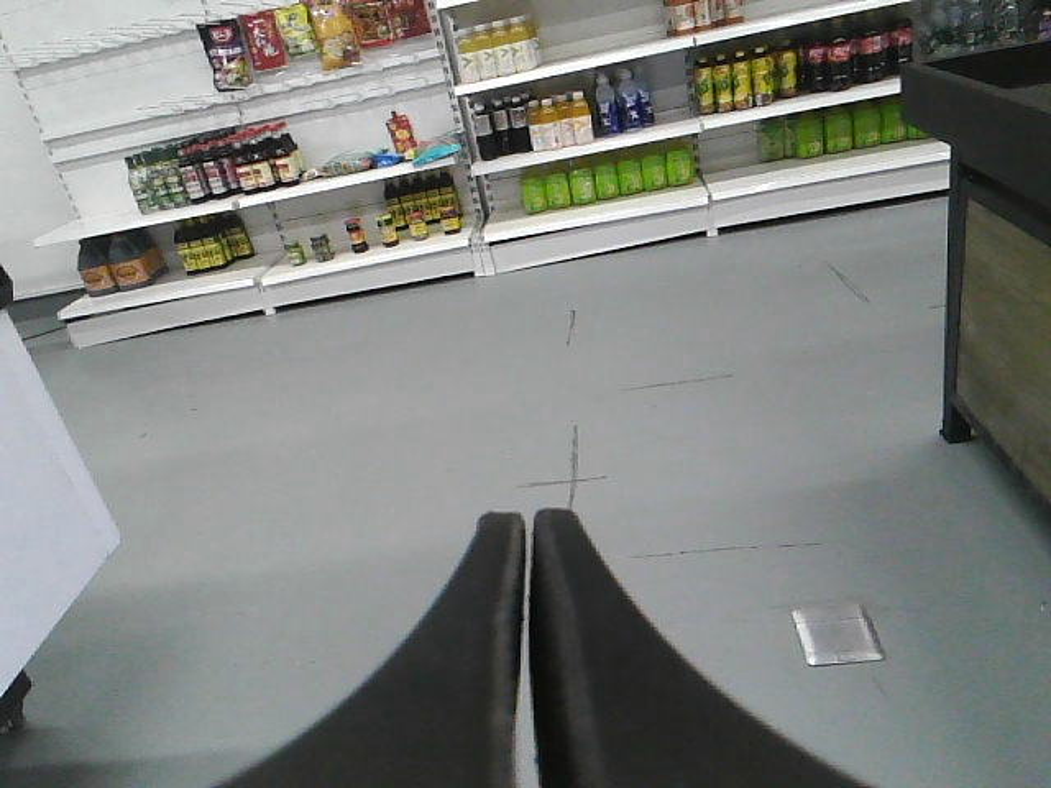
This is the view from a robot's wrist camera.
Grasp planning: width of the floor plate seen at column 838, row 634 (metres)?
I'd say 0.12 metres.
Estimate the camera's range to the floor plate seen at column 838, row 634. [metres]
About 1.29 metres.
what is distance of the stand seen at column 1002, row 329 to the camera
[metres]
That's 1.37 metres.
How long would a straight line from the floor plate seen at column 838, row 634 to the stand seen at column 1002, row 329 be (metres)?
About 0.58 metres.
